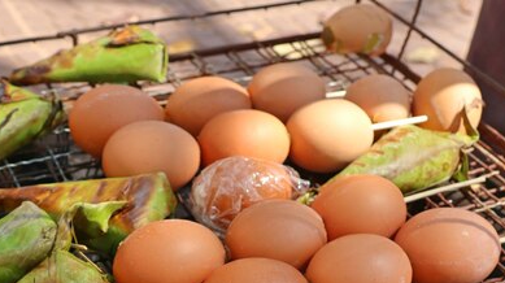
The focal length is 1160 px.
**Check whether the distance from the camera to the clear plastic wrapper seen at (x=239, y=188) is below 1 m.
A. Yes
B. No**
A

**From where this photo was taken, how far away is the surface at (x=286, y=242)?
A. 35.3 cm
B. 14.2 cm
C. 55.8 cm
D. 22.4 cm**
C

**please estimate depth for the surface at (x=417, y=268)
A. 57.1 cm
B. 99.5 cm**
A

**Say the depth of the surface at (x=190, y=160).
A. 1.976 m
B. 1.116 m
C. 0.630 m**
C

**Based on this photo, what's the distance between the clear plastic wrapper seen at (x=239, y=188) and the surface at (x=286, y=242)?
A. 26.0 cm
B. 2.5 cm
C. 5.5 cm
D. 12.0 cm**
C

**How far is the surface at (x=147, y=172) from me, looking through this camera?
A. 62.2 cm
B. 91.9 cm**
A

